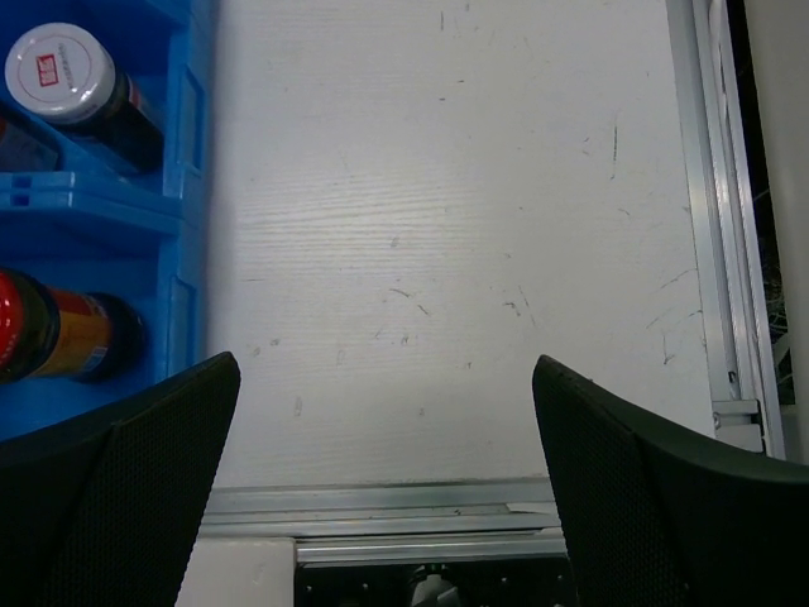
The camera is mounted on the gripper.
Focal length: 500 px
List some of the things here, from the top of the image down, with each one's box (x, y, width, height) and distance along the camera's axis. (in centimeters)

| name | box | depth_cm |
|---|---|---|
| blue plastic crate | [0, 0, 214, 440] | 30.6 |
| glass jar | [5, 23, 159, 152] | 29.8 |
| glass jar | [0, 268, 145, 115] | 26.6 |

